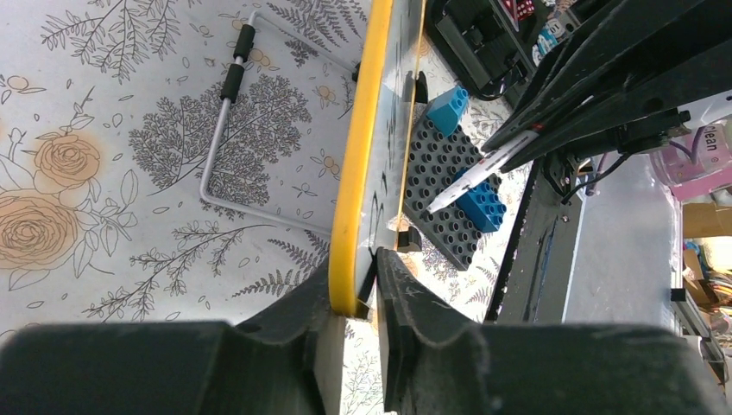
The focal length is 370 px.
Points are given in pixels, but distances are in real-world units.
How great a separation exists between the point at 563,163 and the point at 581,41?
14.89 inches

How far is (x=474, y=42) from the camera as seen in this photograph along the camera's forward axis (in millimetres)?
420

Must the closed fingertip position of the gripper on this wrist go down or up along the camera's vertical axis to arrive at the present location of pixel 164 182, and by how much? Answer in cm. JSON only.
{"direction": "up", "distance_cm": 3.6}

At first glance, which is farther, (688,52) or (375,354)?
(375,354)

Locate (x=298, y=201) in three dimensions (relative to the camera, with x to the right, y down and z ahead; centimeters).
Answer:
(-5.2, -0.8, 27.6)

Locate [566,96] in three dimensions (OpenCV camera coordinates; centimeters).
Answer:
(10.2, -5.9, 19.0)

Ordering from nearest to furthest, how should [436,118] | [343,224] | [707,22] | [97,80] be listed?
[343,224], [707,22], [97,80], [436,118]

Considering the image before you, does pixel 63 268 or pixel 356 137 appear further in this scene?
pixel 63 268

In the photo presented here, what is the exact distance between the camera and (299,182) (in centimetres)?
27.9

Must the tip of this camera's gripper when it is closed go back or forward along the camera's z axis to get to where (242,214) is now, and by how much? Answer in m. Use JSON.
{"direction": "forward", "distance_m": 0.099}

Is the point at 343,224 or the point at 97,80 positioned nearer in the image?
the point at 343,224

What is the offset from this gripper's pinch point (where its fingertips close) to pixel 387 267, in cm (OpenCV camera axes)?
(0.8, -0.1, -3.3)

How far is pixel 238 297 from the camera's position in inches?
9.36

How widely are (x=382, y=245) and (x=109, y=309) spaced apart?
0.156 meters

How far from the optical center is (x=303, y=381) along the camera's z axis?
2.43 inches

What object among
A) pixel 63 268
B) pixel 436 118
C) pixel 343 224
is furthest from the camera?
pixel 436 118

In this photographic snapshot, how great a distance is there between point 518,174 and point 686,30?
323mm

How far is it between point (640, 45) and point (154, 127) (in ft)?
0.876

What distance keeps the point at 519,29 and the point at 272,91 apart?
1.077 ft

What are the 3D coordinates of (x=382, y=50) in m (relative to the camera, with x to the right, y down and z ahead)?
(0.004, -0.047, 0.107)

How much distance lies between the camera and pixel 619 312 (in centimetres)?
59.0

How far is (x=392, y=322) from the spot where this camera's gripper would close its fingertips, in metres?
0.071

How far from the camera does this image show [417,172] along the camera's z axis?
34.4cm

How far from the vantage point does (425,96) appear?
1.135 feet

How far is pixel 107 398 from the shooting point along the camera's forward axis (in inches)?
1.18

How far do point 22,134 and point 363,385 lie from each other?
26.2cm

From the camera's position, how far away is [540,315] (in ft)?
1.469
